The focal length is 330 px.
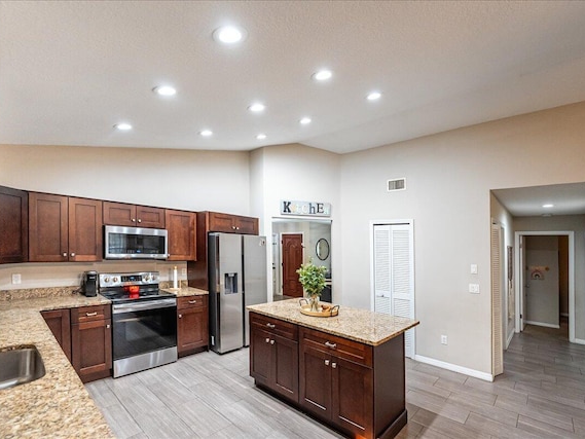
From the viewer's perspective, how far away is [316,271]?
3325mm

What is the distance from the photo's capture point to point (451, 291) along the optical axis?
4.33 meters

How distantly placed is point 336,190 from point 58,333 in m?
4.30

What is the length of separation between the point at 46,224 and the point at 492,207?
5333mm

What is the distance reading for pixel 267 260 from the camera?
539 centimetres

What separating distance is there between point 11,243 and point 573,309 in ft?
26.8

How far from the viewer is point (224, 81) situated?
8.81ft

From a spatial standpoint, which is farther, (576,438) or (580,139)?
(580,139)

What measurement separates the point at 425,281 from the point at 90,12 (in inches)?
178

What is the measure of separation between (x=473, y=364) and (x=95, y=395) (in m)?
4.36

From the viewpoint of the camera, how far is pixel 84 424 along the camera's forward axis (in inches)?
49.5

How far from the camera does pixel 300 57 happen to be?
7.69ft

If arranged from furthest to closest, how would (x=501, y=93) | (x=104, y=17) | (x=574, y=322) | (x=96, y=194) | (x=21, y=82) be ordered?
(x=574, y=322)
(x=96, y=194)
(x=501, y=93)
(x=21, y=82)
(x=104, y=17)

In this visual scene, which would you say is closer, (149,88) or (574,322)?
(149,88)

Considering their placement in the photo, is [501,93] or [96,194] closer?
[501,93]

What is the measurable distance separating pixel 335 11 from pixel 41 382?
2.45 meters

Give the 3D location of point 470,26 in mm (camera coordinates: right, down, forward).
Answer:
(1103, -1198, 2014)

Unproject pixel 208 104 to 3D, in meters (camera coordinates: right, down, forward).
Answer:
(-0.80, -1.10, 3.17)

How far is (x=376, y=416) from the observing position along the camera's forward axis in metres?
2.55

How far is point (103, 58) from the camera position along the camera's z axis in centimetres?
221

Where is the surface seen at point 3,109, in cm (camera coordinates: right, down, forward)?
(-248, -94, 290)

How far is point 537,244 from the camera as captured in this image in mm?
7022

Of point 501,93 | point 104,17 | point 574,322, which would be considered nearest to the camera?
point 104,17
